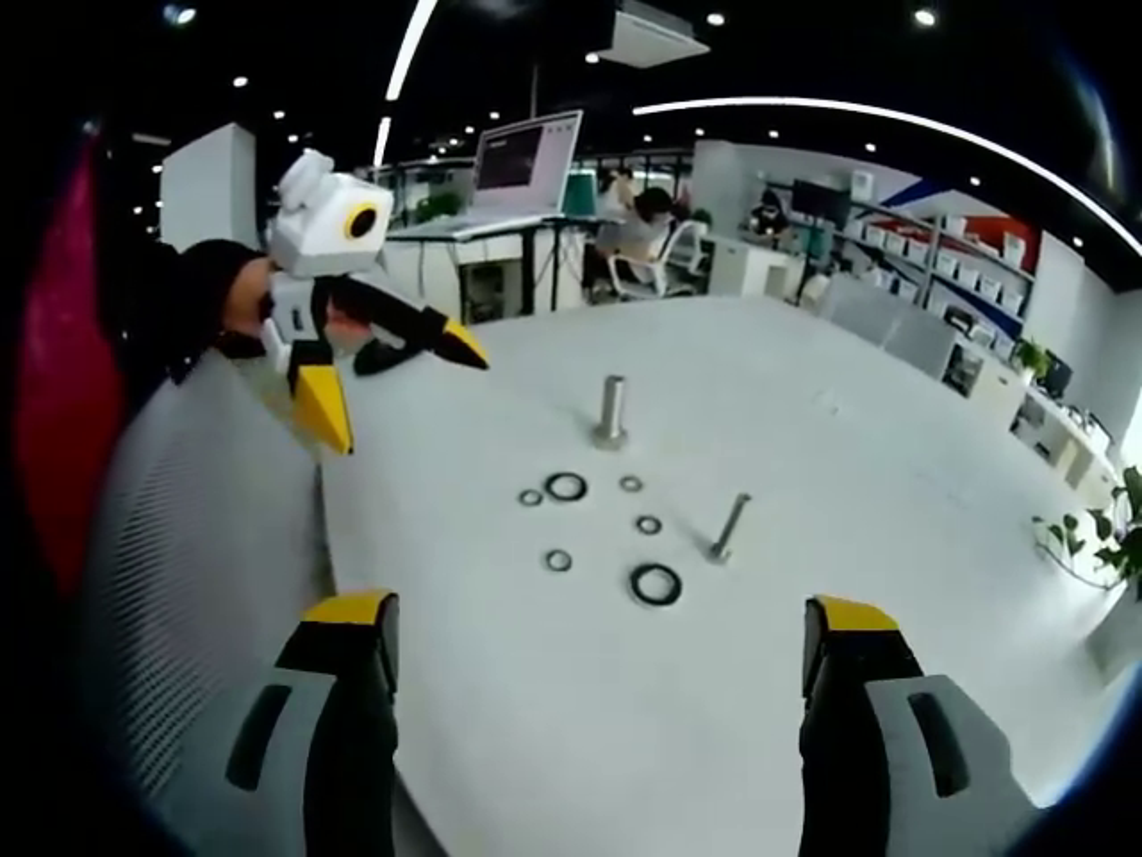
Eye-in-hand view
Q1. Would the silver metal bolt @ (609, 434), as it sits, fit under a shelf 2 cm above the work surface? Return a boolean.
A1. False

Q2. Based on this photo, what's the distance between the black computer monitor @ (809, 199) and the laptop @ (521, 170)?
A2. 332.6 cm

